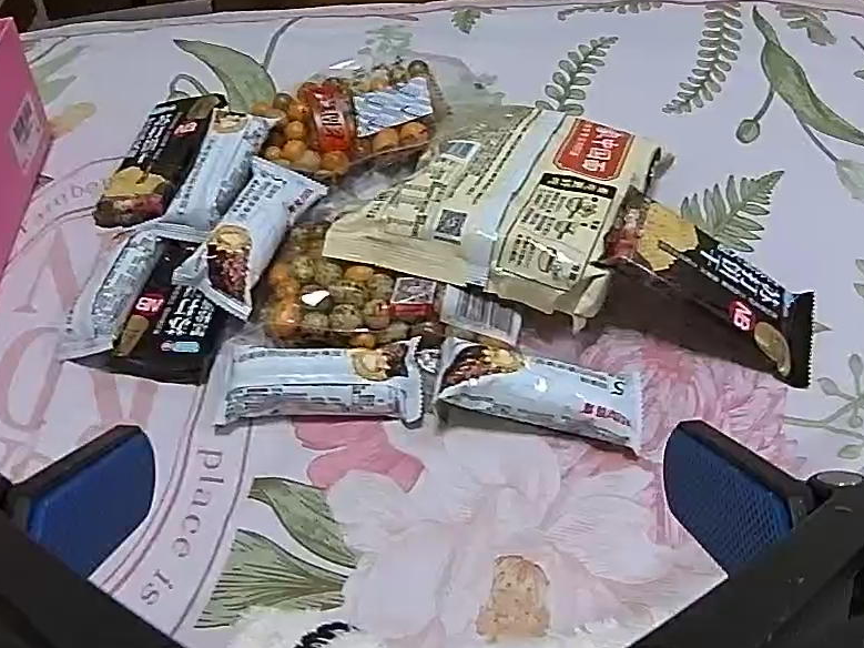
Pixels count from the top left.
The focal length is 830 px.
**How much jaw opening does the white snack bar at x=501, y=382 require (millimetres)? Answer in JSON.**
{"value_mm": 32}

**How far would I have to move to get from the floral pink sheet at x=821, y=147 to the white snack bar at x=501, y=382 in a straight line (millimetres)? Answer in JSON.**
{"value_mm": 311}

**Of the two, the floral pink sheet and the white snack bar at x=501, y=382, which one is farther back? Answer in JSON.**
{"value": "floral pink sheet"}

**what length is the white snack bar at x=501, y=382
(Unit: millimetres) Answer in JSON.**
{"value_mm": 97}

